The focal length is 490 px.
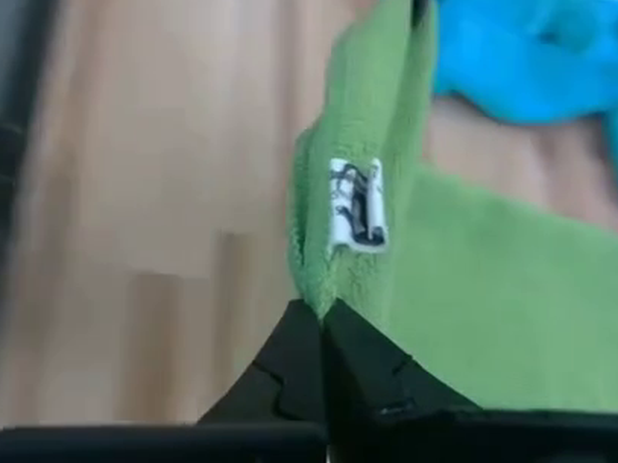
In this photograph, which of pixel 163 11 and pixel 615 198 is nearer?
pixel 163 11

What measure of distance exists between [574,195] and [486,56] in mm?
114

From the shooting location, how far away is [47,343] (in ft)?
0.695

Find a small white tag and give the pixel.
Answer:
(357, 201)

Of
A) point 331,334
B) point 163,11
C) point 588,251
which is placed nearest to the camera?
point 331,334

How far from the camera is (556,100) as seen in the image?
1.185ft

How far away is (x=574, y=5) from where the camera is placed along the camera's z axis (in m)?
0.380

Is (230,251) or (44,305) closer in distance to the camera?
(44,305)

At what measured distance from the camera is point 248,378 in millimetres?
69

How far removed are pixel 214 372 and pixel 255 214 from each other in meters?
0.087

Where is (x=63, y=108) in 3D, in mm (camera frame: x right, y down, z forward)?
(-131, -65, 249)

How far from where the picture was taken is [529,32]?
1.178 ft

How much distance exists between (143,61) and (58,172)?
83 millimetres

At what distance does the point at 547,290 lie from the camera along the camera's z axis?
324mm

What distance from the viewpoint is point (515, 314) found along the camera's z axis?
12.17 inches

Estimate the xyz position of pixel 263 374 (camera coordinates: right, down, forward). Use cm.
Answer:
(-0.7, 2.1, 7.0)

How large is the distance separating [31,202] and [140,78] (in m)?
0.093

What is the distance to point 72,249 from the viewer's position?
9.01 inches
